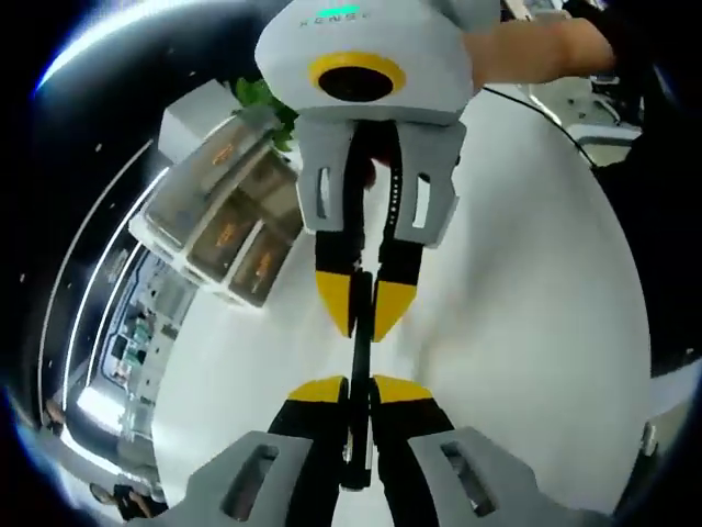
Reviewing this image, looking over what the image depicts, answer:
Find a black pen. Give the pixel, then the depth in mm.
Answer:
[359,362], 120 mm

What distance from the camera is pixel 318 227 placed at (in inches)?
4.62

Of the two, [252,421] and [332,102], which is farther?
[252,421]

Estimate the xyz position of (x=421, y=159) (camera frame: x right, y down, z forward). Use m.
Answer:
(0.031, -0.050, 0.097)

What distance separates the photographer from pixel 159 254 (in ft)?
0.966

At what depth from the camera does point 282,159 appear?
1.140 feet

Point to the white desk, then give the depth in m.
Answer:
(527, 276), 0.124 m

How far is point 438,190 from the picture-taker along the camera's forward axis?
10.0 cm

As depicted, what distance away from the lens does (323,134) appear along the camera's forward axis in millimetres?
101

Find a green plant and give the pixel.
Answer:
[263, 104]

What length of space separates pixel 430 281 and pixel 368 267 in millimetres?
74

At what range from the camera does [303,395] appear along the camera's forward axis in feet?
0.267

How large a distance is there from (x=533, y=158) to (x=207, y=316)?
70.6cm

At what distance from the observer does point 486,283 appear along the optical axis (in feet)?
0.469

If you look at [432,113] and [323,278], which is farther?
[323,278]

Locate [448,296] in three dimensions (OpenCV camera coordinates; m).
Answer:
(0.067, 0.021, 0.158)

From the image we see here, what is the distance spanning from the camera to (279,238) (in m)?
0.338

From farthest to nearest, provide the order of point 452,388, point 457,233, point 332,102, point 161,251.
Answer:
point 161,251, point 457,233, point 452,388, point 332,102

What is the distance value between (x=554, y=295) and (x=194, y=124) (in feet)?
11.638
